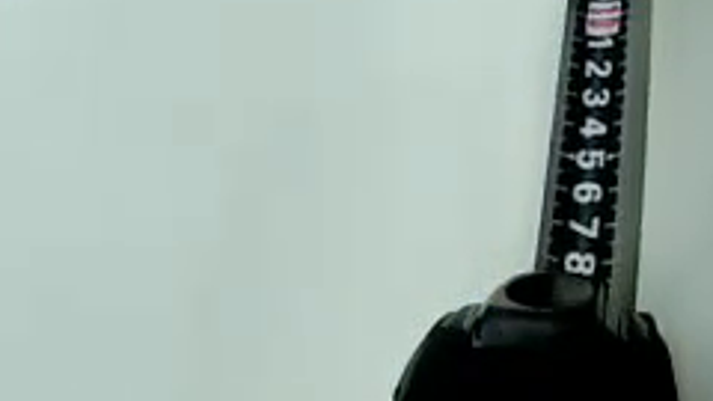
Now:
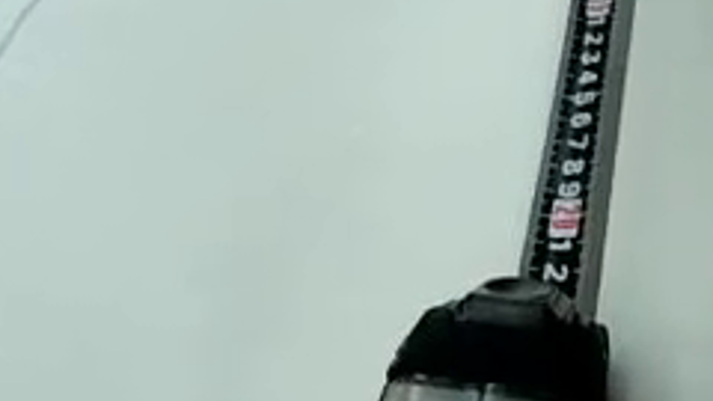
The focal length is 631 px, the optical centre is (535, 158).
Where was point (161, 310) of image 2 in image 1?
[129, 310]
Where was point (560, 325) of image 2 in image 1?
[611, 342]
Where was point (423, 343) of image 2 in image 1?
[433, 375]
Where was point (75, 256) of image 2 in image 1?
[38, 253]
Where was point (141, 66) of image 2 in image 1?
[101, 34]
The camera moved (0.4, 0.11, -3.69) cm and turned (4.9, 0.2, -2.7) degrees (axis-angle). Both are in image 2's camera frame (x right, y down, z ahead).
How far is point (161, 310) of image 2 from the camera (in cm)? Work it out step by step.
Match in image 1: (129, 310)
Lens distortion: too large to triangulate
Depth ~ 20.9 cm
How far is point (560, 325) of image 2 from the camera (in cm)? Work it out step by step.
Match in image 1: (611, 342)
Lens distortion: small
Without the rotation = (611, 342) rotated by (-4.9, -0.2, 2.7) degrees = (601, 406)
Parallax in y = 406 - 325 = 81 px
Pixels from centre = 406 - 158 = 248 px
Depth = (focal length * move down - pixels from centre * move ahead) / parallax = (631 * 0.11 - 248 * (-3.69)) / 81 = (69.41 - (-915.12)) / 81 = 984.53 / 81 = 12.2 cm
